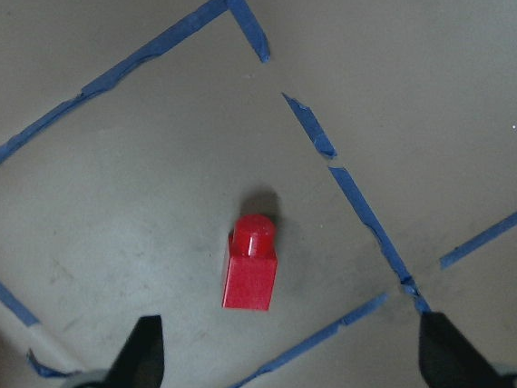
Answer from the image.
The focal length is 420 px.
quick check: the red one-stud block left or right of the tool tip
left
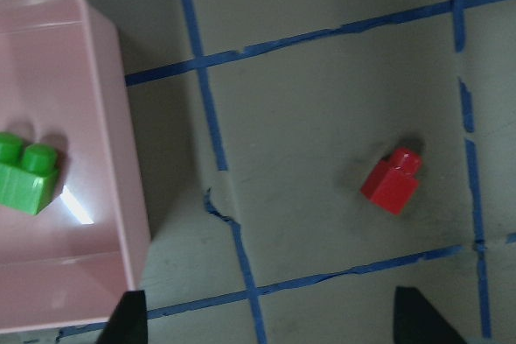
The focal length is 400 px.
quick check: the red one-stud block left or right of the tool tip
right
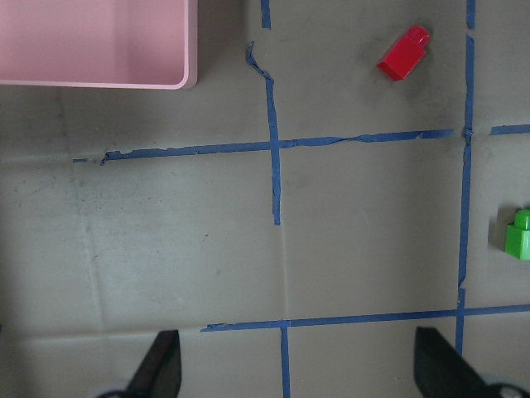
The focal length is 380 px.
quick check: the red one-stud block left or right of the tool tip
right
